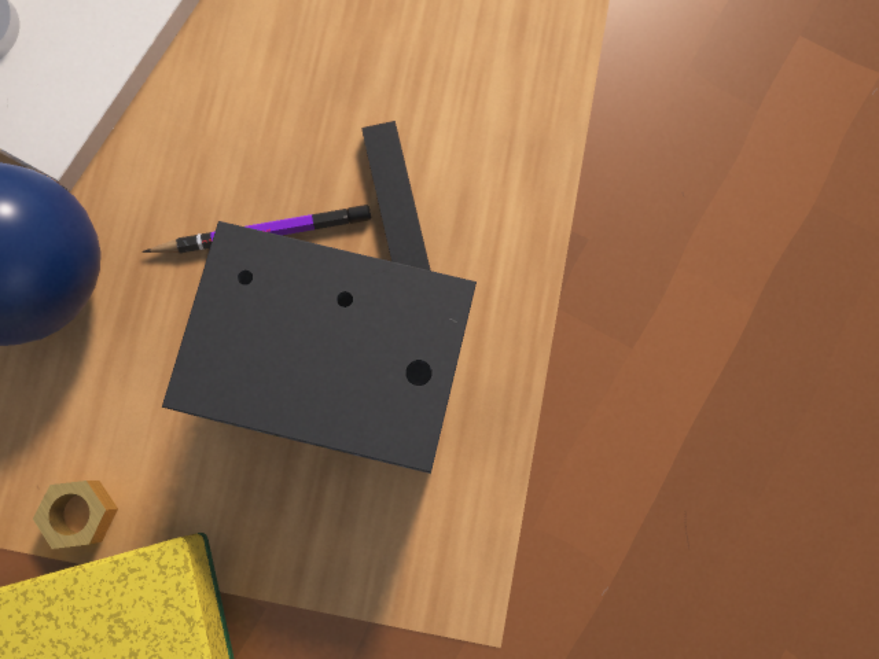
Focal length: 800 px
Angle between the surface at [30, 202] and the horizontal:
48°
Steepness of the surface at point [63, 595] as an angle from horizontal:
0°
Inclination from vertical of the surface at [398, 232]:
90°
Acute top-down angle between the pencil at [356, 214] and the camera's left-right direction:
11°
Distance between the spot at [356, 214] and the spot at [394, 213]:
0.02 m
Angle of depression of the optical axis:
79°
